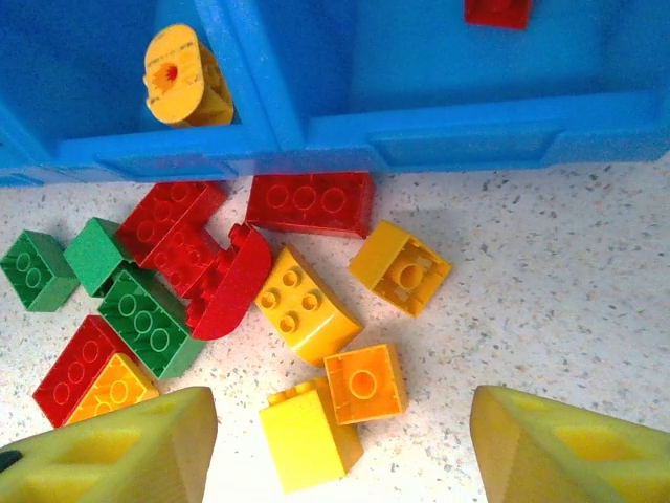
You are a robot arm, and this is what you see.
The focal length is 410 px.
Prompt: If my eyes are on the yellow lego seen at (394, 264) and I'm where the camera is, should I glance left or right to spot the green lego seen at (36, 267)?
Response: left

Prompt: After mirroring the image top-to-bottom, which would appear higher, the smooth yellow block seen at (315, 451) or the yellow lego seen at (394, 264)?
Response: the smooth yellow block

Prompt: Horizontally speaking, is the smooth yellow block seen at (315, 451) between the green lego seen at (36, 267) and the right edge of the image?
Response: yes

Prompt: To focus on the green lego seen at (36, 267) instead of the smooth yellow block seen at (315, 451), should a photographer set the lens nearer or farther?
Response: farther

